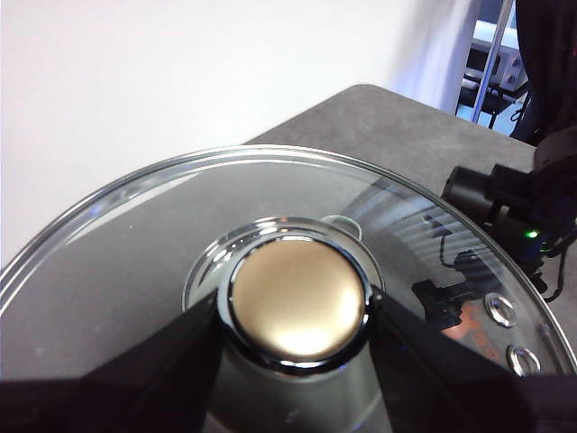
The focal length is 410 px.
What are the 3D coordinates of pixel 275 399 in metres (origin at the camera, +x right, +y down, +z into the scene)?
(-0.005, 0.051, 0.115)

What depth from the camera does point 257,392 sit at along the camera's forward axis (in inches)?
4.53

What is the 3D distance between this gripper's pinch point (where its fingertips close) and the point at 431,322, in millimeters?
71

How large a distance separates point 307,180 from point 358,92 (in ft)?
3.185

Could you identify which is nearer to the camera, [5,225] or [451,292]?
[451,292]

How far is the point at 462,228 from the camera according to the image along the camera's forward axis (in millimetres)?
193

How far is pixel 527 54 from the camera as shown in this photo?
54.56 inches

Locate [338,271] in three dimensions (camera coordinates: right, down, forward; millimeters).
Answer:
(12, 15, 113)

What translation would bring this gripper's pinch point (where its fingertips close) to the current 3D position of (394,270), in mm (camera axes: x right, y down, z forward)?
(46, -2, 56)

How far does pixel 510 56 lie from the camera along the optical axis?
5.543 feet

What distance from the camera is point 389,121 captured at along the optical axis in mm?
994

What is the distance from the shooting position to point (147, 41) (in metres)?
0.678

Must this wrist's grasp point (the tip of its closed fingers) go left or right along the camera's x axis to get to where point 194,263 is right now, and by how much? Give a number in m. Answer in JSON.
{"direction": "left", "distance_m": 0.046}

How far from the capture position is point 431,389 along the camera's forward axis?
0.081m

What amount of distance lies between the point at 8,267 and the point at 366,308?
5.45 inches

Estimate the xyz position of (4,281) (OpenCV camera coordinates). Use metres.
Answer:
(-0.110, 0.025, 0.155)

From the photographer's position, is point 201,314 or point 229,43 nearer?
point 201,314

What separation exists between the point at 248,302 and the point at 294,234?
0.083 feet

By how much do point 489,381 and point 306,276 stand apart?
0.054 meters

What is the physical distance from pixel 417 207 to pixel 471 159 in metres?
0.749

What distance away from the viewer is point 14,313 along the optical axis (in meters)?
0.154

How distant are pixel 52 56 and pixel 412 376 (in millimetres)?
676

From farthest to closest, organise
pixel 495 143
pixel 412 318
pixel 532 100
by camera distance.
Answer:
pixel 532 100
pixel 495 143
pixel 412 318

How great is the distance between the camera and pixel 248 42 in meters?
0.828

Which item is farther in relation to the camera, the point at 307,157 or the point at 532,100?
the point at 532,100

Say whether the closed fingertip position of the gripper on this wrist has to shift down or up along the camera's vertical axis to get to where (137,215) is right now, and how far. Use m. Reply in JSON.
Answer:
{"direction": "up", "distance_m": 0.028}

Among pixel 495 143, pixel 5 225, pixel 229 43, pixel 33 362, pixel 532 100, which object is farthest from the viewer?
pixel 532 100
